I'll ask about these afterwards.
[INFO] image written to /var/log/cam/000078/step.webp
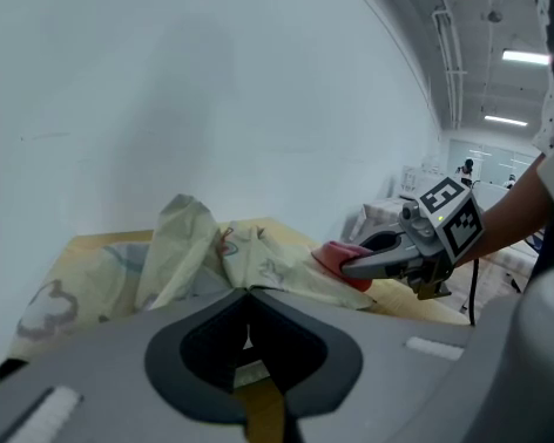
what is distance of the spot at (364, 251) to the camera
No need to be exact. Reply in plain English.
Around 24cm.
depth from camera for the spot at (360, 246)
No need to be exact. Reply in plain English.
It's roughly 25cm from the lens.
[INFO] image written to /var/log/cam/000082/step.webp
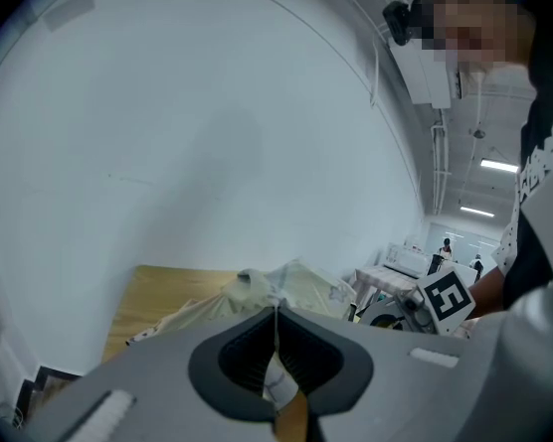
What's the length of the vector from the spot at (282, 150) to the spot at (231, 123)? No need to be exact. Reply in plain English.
My estimate is 22cm.
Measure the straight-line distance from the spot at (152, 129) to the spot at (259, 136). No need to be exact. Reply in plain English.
roughly 35cm
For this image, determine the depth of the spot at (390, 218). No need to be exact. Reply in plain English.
The camera is 145cm from the spot at (390, 218).
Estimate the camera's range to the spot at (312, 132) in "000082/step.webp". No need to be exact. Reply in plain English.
Approximately 64cm.
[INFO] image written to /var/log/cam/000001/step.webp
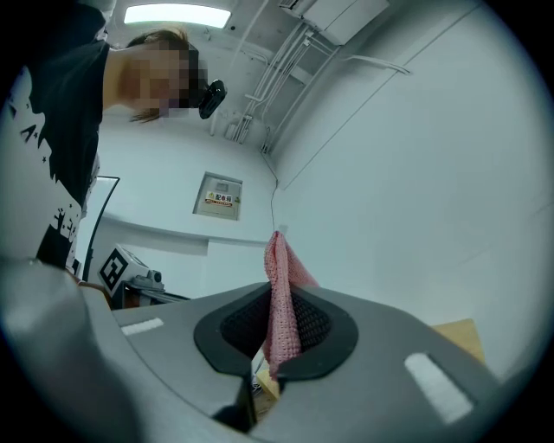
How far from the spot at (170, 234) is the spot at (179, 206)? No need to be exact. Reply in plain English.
28cm or so.
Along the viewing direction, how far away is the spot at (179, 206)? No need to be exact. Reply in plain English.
I'd say 107cm.
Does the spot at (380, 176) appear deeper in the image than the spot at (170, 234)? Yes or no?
No
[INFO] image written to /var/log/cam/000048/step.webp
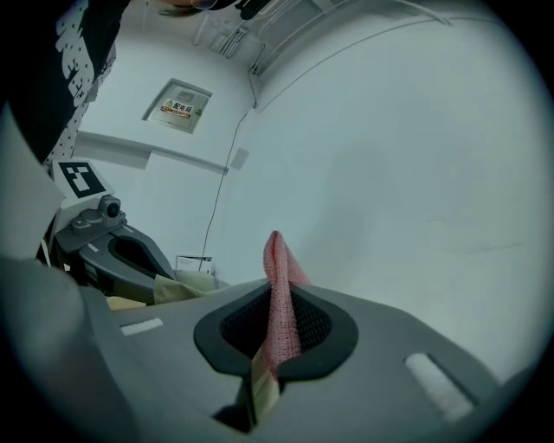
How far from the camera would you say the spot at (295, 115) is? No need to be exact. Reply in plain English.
That's 66cm.
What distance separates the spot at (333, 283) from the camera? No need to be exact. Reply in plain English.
38cm from the camera.
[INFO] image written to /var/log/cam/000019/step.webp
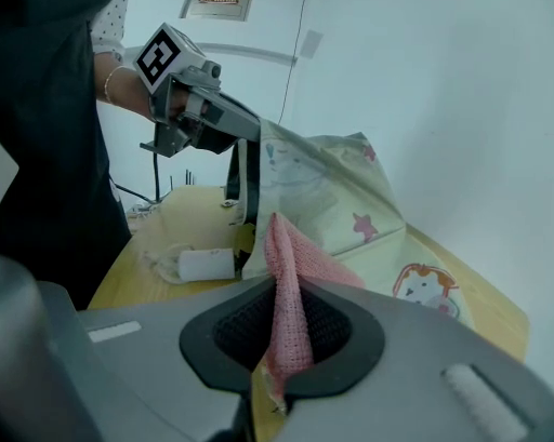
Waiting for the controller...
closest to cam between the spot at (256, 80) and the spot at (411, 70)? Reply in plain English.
It's the spot at (411, 70).
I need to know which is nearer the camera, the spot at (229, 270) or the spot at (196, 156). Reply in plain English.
the spot at (229, 270)
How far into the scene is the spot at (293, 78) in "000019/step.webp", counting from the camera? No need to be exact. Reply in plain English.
About 88cm.
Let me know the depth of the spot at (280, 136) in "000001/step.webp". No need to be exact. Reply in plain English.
Its depth is about 181cm.
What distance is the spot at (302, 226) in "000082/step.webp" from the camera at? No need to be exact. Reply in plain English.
It's roughly 70cm from the lens.
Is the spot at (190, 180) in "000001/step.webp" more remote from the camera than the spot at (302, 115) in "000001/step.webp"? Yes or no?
No
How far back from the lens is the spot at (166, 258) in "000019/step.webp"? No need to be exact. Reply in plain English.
18cm.
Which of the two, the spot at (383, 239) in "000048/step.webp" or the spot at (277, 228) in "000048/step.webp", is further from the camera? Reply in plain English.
The spot at (277, 228) in "000048/step.webp" sits farther back.
